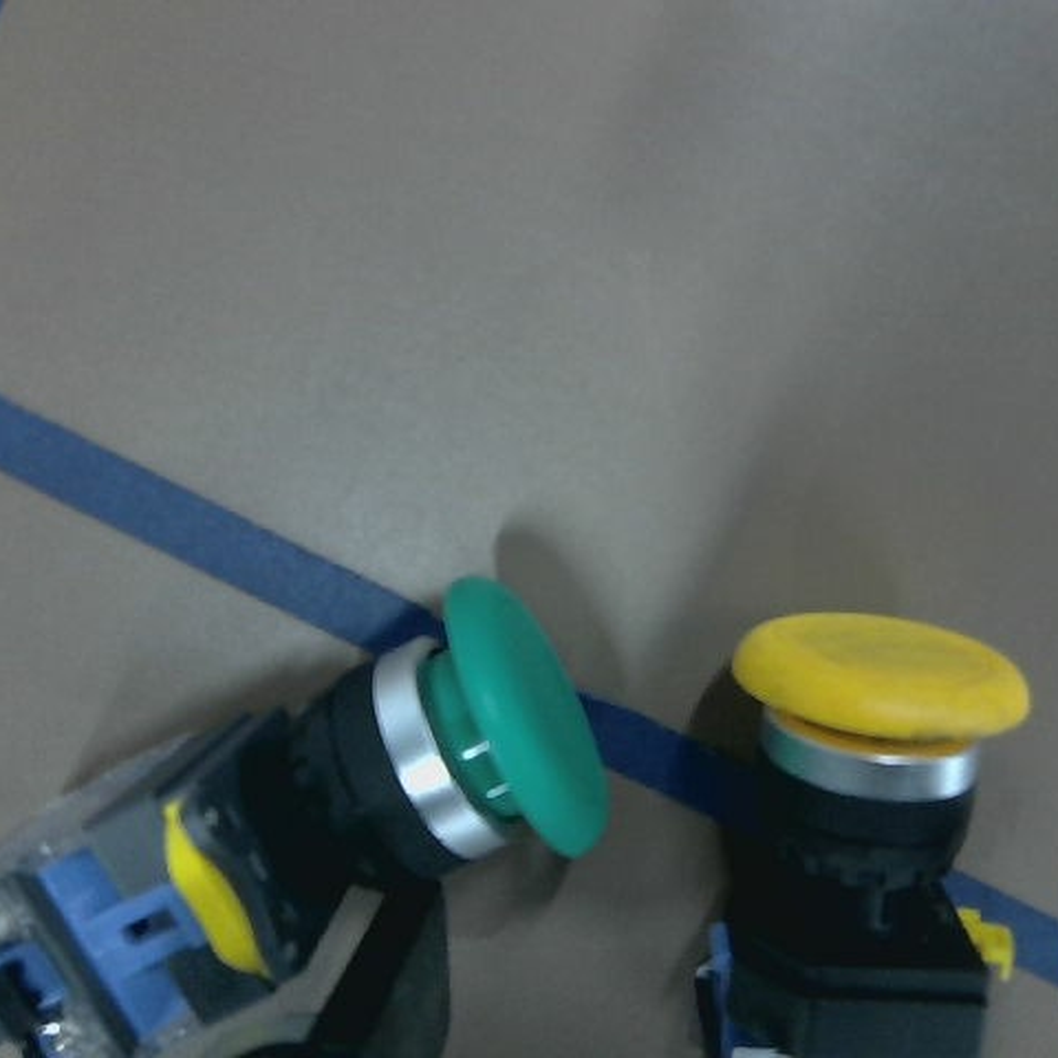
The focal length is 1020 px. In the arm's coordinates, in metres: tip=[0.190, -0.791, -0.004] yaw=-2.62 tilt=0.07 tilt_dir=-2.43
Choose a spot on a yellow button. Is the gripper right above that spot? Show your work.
Yellow button: pixel (856, 673)
Spot straight below the gripper: (748, 899)
Offset right in the picture ≈ 0.013 m
Offset up in the picture ≈ 0.040 m
Picture right, in the arm's axes = (cos(yaw), sin(yaw)) = (cos(-2.62), sin(-2.62)) = (-0.867, -0.498)
Picture up, in the arm's axes = (-sin(yaw), cos(yaw)) = (0.498, -0.867)
Move = offset right × picture right + offset up × picture up = 0.013 × (-0.867, -0.498) + 0.040 × (0.498, -0.867) = (0.009, -0.041) m
New position = tip + move = (0.190, -0.791) + (0.009, -0.041) = (0.199, -0.832) m
Length of the move = √(0.009² + (-0.041)²) = 0.042 m
Lined up (within 0.02 m)? 0.042 ≥ 0.02, so no
